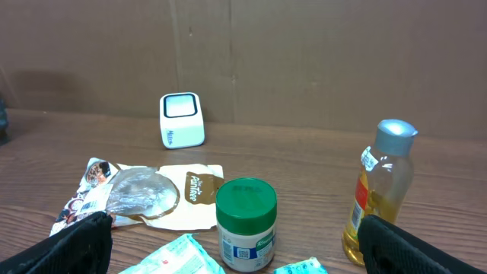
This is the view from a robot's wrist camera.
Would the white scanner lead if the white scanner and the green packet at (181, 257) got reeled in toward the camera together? no
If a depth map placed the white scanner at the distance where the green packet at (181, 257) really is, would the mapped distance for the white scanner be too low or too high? too low
